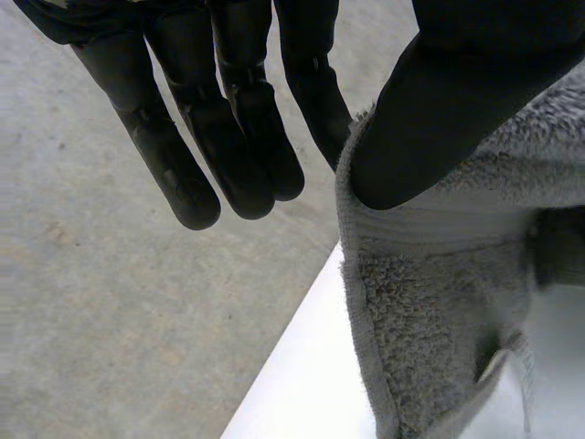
camera to the spot at pixel (90, 184) distance pls
Depth: 581 millimetres.
What is the distance between the camera and the spot at pixel (171, 375)?
That's 591 millimetres.
Estimate depth: the spot at pixel (24, 354).
That's 523 millimetres.
Tell me the distance from the viewpoint to the spot at pixel (261, 326).
It's about 655 millimetres away.
Tell me how far into the scene the spot at pixel (266, 250) sits, measured from the camera.
Maybe 675 millimetres.
Give the depth of the spot at pixel (14, 324) relative to the camera.
The spot at pixel (14, 324) sits about 523 millimetres away.
